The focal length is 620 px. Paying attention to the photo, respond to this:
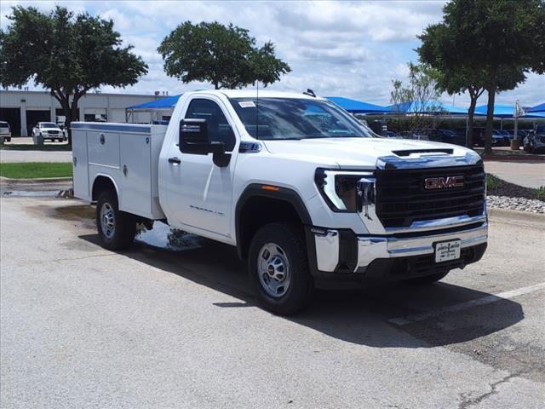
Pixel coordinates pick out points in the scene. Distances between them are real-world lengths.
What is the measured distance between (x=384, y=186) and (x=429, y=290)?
2053mm

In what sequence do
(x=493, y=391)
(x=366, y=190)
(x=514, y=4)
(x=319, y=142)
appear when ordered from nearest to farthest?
(x=493, y=391), (x=366, y=190), (x=319, y=142), (x=514, y=4)

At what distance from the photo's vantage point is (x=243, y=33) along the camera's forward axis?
4372cm

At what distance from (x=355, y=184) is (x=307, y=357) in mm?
1419

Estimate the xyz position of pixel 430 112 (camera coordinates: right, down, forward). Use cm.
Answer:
(450, -263, 1764)

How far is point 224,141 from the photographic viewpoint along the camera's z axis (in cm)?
651

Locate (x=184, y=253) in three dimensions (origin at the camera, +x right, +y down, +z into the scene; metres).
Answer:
(-1.24, 0.69, 8.70)

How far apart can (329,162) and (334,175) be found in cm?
14

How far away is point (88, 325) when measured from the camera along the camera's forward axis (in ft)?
18.2

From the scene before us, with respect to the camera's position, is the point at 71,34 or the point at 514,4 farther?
the point at 71,34

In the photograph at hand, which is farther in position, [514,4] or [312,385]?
[514,4]

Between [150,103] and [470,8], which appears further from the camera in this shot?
[150,103]

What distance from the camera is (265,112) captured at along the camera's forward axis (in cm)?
661

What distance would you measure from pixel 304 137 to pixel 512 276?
9.69 feet

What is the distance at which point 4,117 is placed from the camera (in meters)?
72.9

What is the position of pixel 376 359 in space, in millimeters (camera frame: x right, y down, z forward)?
(798, 1182, 4730)

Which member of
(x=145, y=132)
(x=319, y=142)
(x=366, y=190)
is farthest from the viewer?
(x=145, y=132)

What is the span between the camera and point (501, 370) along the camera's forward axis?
4516 millimetres

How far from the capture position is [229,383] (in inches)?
170

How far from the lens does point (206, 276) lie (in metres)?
7.38

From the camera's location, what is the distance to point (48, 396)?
4152 mm

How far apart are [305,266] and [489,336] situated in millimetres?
1648

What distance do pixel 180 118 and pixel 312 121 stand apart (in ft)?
5.16
